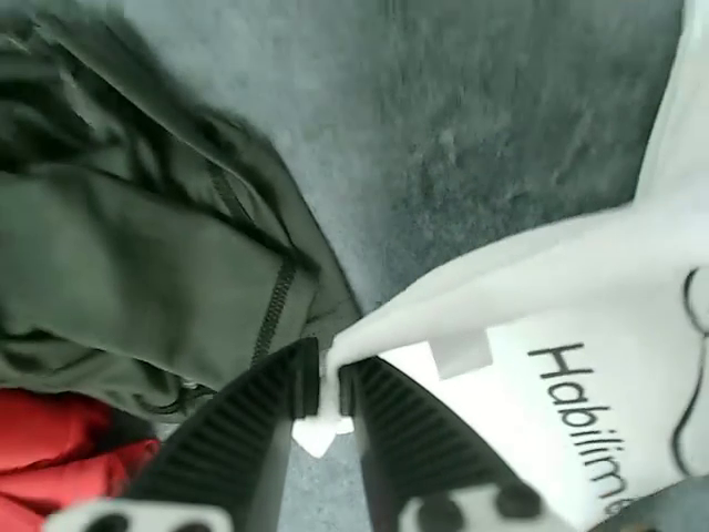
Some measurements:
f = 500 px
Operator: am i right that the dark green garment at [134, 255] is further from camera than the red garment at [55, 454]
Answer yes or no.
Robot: no
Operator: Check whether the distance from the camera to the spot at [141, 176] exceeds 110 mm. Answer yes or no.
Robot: yes
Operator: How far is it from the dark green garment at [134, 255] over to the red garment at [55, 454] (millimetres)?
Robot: 102 mm
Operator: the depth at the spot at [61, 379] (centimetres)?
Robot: Its depth is about 20.5 cm.
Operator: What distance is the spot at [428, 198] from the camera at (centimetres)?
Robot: Close to 21.4 cm.
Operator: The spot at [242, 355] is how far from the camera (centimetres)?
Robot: Approximately 22.3 cm.
